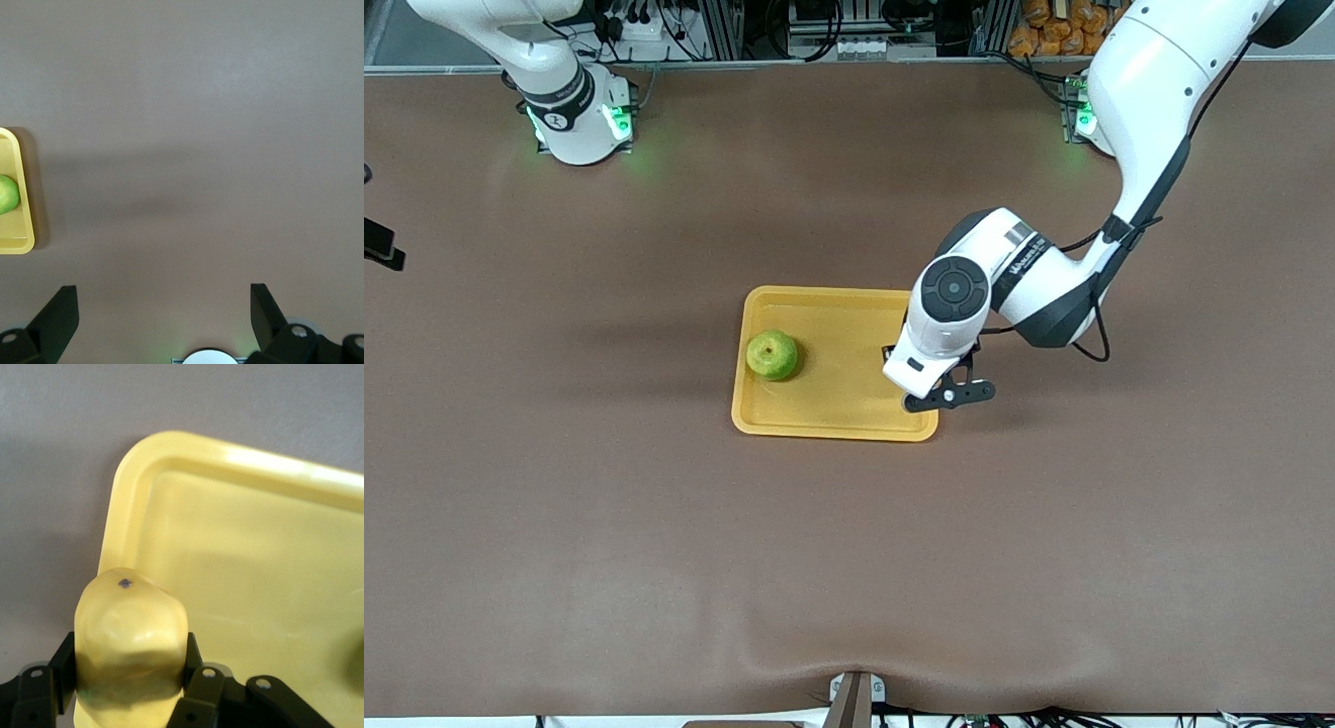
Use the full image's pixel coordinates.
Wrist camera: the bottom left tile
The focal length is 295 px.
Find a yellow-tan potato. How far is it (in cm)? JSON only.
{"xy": [130, 629], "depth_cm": 11.5}
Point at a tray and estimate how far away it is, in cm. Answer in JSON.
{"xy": [261, 554], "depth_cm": 22.0}
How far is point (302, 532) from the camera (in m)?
0.214
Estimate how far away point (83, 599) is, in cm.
13.0
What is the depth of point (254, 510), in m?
0.211
